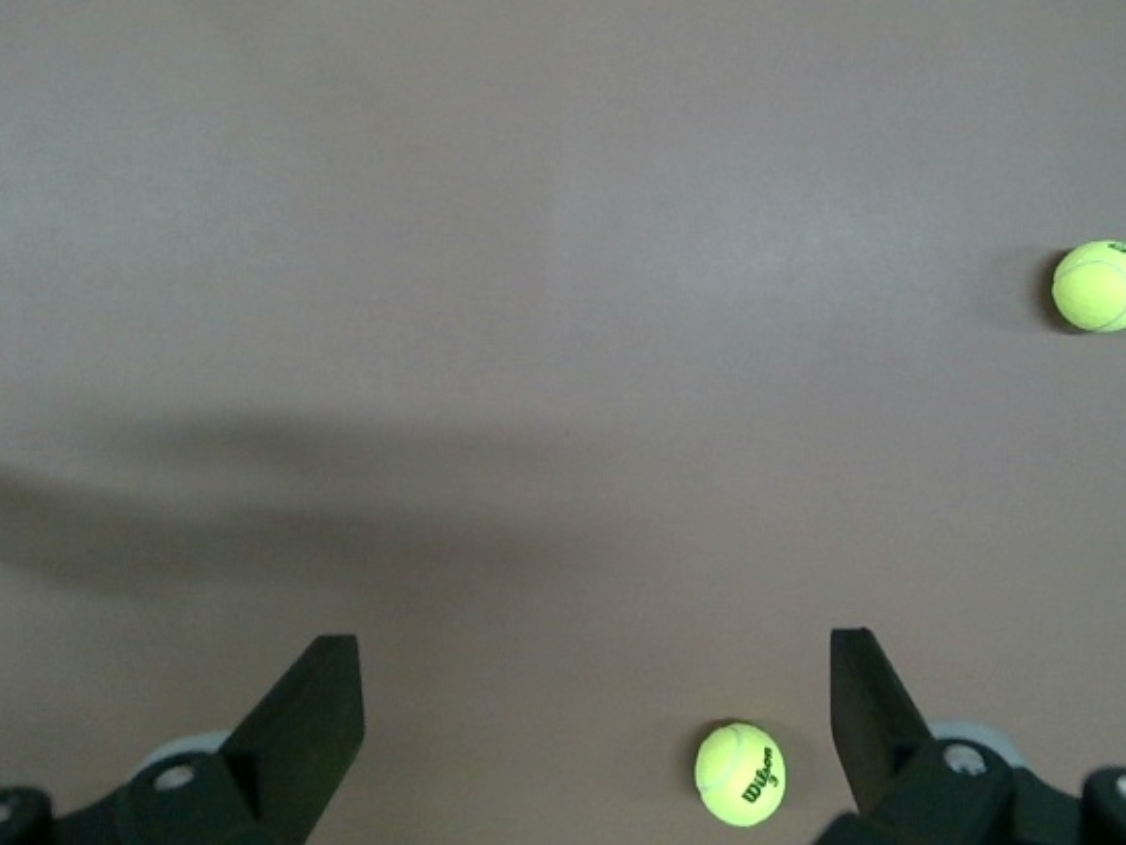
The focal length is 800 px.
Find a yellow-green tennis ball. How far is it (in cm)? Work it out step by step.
Pixel: (738, 763)
Edges: (695, 774), (784, 774)
Size in the image = 784 − 695 = 89 px
Actual size ≈ 6.5 cm
Distance from the camera = focal length × actual size / size in the image = 800 × 6.5 / 89 = 58.4 cm
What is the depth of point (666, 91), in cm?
60.7
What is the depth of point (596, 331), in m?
0.618
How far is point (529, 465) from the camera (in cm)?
62.4
